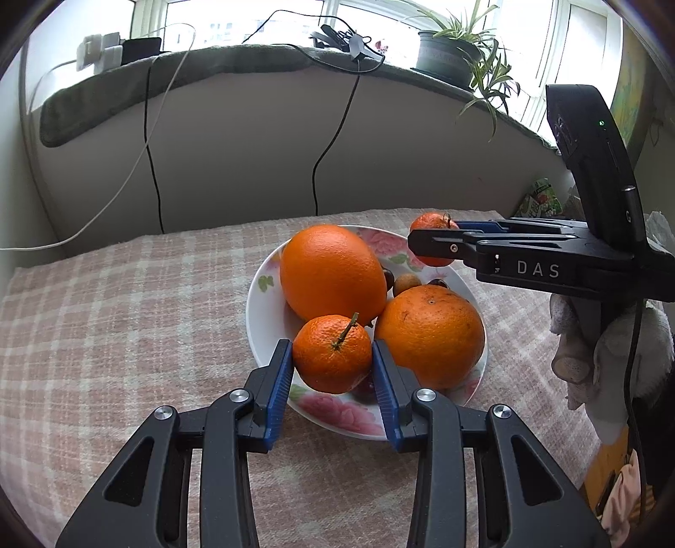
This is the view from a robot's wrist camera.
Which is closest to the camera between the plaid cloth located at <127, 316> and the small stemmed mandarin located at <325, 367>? Going with the small stemmed mandarin.
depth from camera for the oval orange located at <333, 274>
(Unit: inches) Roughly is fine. Roughly 6 inches from the viewpoint.
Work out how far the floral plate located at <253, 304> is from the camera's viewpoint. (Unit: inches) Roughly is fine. I'd say 6 inches.
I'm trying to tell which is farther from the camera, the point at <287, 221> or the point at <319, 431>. I'd go with the point at <287, 221>.
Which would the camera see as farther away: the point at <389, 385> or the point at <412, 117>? Probably the point at <412, 117>.
